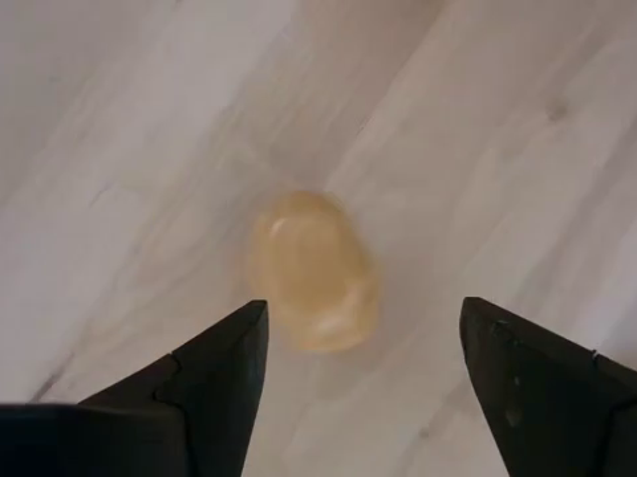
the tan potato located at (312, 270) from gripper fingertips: 1.3 inches
